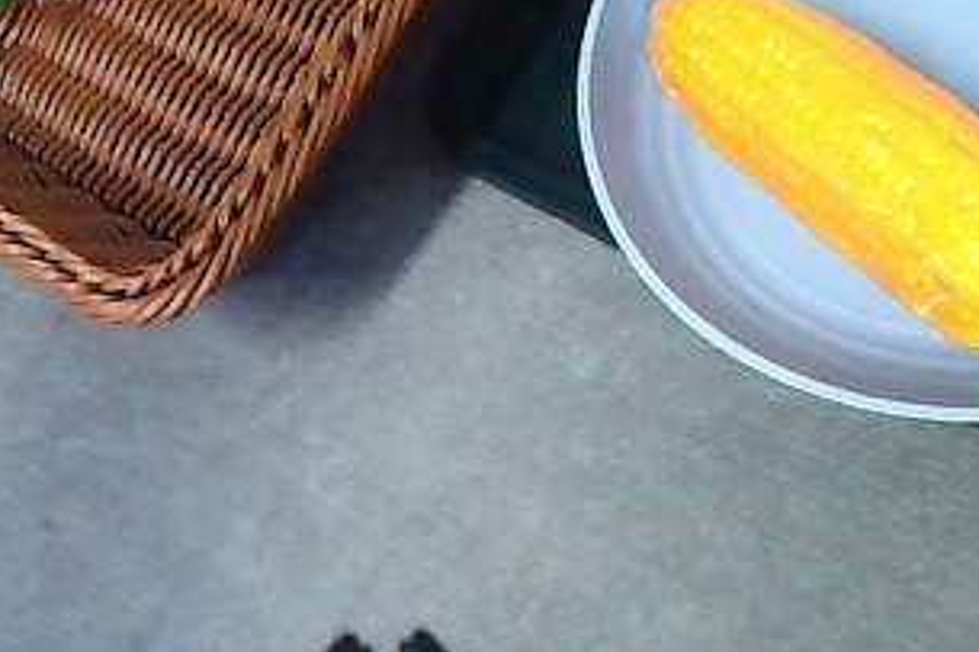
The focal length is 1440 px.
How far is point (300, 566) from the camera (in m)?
0.412
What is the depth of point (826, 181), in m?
0.348
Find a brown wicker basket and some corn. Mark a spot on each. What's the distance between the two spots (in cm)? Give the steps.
Brown wicker basket: at (120, 136), depth ~ 47.7 cm
Corn: at (877, 155), depth ~ 33.9 cm
Difference across the image ~ 20.3 cm
Depth difference = 47.7 - 33.9 = 13.8 cm
Straight-line distance = sqrt(difference across the image**2 + depth difference**2) = sqrt(20.3**2 + 13.8**2) = 24.5 cm
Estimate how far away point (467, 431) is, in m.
0.408
